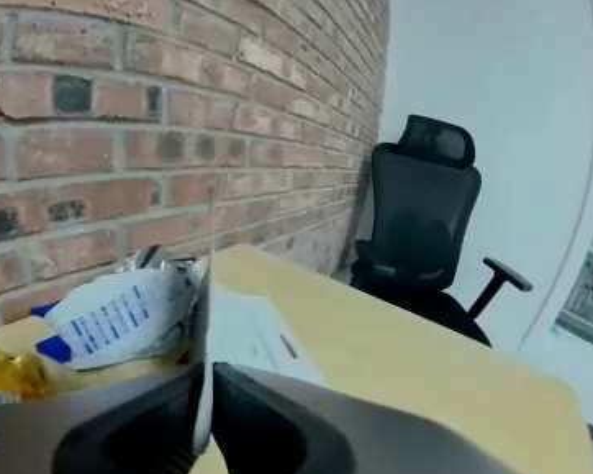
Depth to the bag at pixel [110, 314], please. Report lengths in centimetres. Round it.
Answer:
Approx. 14 centimetres.
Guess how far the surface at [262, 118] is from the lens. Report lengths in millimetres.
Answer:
Approx. 439 millimetres.
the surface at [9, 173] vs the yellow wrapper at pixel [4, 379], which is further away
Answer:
The surface at [9, 173].
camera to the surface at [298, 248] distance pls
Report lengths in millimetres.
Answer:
Approx. 780 millimetres.
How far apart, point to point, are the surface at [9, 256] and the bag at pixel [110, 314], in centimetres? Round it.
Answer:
Approx. 16 centimetres.
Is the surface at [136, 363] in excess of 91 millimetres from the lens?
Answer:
Yes.
